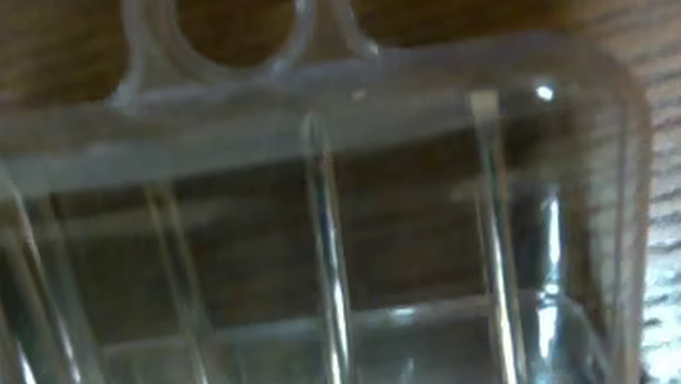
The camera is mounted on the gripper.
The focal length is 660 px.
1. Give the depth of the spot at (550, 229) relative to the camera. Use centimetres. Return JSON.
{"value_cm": 7.9}
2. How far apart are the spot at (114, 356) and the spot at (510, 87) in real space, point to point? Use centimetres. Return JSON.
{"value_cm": 5.6}
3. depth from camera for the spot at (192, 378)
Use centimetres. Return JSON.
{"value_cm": 7.9}
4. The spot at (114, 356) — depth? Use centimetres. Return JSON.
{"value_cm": 7.8}
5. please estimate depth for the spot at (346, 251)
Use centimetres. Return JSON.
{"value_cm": 7.8}
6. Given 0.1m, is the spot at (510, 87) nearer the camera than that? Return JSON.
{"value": true}
